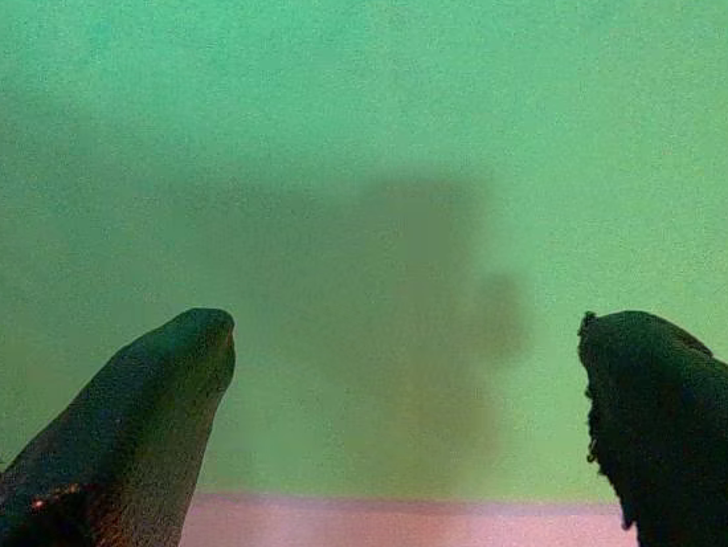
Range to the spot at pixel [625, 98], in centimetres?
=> 18.0cm.
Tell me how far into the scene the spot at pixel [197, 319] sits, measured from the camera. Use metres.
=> 0.095m.
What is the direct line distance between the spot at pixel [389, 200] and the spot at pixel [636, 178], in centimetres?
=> 9.0cm.
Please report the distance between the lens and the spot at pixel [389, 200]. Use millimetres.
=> 207mm.
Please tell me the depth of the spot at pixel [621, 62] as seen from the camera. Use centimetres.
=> 17.5cm.
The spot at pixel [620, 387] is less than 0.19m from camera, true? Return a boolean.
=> True
